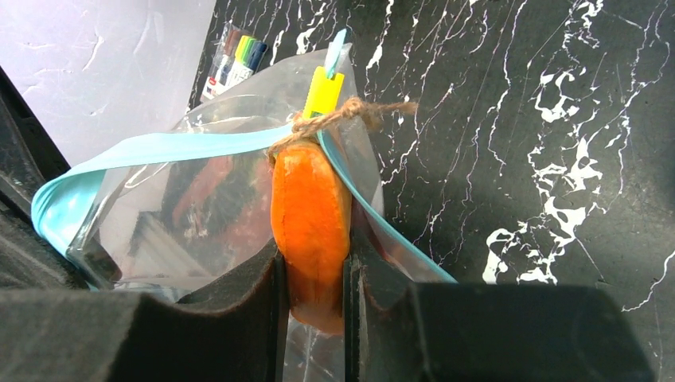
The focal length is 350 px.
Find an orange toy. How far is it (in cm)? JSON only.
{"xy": [310, 192], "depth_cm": 10.1}
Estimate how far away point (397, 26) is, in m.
0.369
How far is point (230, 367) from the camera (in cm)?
5.9
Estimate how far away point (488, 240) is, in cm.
29.1
